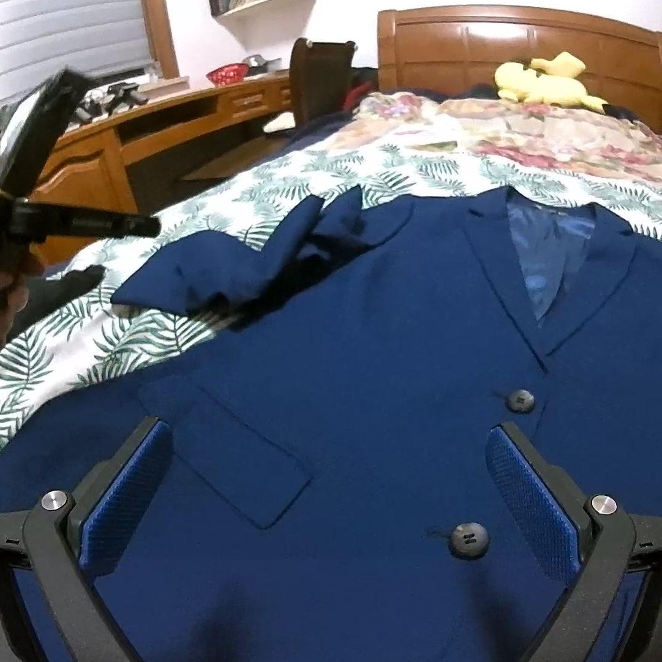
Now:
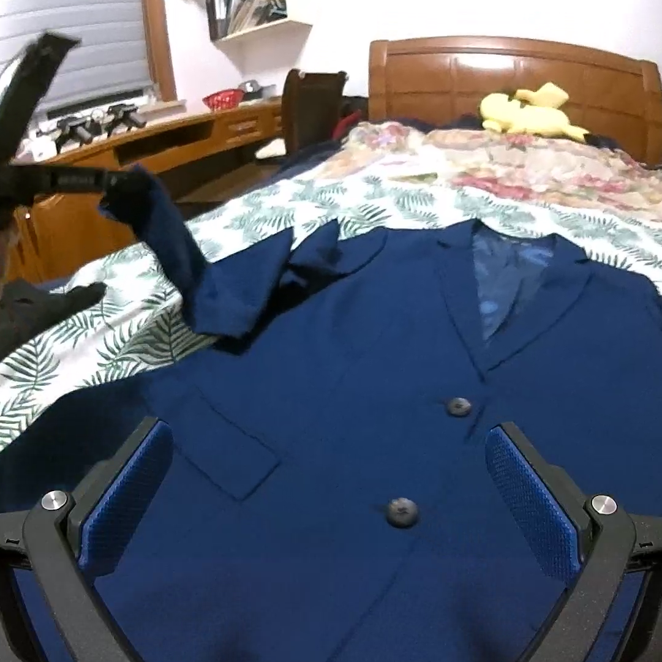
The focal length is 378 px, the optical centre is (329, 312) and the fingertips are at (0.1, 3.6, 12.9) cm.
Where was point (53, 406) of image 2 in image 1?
[45, 407]
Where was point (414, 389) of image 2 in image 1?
[466, 380]
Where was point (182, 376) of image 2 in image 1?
[188, 368]
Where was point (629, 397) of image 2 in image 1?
out of view
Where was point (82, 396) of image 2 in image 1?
[79, 395]
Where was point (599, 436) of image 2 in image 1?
out of view
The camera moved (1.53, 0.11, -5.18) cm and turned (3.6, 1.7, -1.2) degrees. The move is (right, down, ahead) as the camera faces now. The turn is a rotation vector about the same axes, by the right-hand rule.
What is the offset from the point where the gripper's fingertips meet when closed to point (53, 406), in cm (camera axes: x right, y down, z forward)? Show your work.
In image 1: (45, 407)
Lens distortion: too large to triangulate
Estimated depth ≈ 22.6 cm
Right of the camera ≈ -21.1 cm
Down from the camera ≈ 7.2 cm
Offset = (right, down, depth) − fingertips = (-21.1, 7.2, 22.6) − (0.1, 3.6, 12.9) = (-21.2, 3.6, 9.7) cm
Between the fingers? no
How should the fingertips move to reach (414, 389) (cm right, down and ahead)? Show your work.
In image 1: (466, 380)
Lens distortion: too large to triangulate
Estimated depth ≈ 28.5 cm
Right of the camera ≈ 6.6 cm
Down from the camera ≈ 6.0 cm
Offset = (right, down, depth) − fingertips = (6.6, 6.0, 28.5) − (0.1, 3.6, 12.9) = (6.5, 2.4, 15.6) cm
Between the fingers? no
